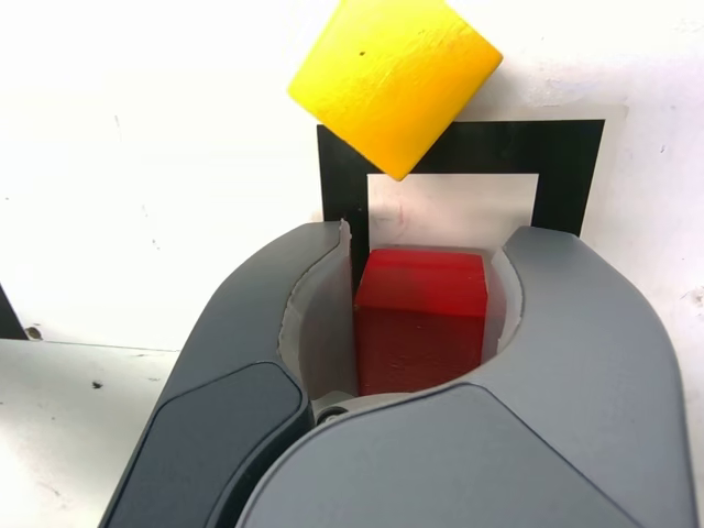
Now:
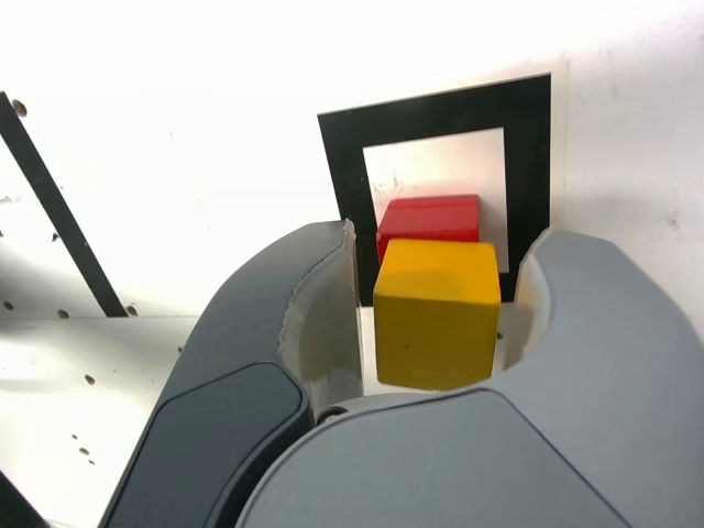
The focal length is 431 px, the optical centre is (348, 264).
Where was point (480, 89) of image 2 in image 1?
[521, 124]
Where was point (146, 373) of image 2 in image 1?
[46, 408]
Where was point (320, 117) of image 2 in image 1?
[320, 127]
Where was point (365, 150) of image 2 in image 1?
[370, 177]
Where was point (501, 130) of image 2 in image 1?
[536, 174]
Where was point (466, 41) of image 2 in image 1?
[517, 64]
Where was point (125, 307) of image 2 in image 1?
[26, 328]
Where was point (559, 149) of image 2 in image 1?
[596, 205]
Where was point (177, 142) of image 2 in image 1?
[122, 132]
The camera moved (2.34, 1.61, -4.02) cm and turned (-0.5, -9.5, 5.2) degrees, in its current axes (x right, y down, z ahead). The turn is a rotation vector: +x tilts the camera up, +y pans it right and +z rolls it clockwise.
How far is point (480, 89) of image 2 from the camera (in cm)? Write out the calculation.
In image 1: (521, 124)
Lens distortion: small
With the camera's turn undone = (521, 124) rotated by (0.5, 9.5, -5.2) degrees = (596, 88)
Parallax in x = 596 - 480 = 116 px
Pixels from centre = 596 - 348 = 248 px
Depth = (focal length · move right - pixels from centre · move ahead) / parallax = (431 · 2.34 - 248 · (-4.02)) / 116 = (1008.54 - (-996.96)) / 116 = 2005.5 / 116 = 17.3 cm
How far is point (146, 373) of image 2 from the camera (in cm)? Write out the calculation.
In image 1: (46, 408)
Lens distortion: small
With the camera's turn undone = (46, 408) rotated by (0.5, 9.5, -5.2) degrees = (155, 412)
Parallax in y = 412 - 373 = 39 px
Pixels from centre = 412 - 264 = 148 px
Depth = (focal length · move down - pixels from centre · move ahead) / parallax = (431 · 1.61 - 148 · (-4.02)) / 39 = (693.91 - (-594.96)) / 39 = 1288.87 / 39 = 33.0 cm
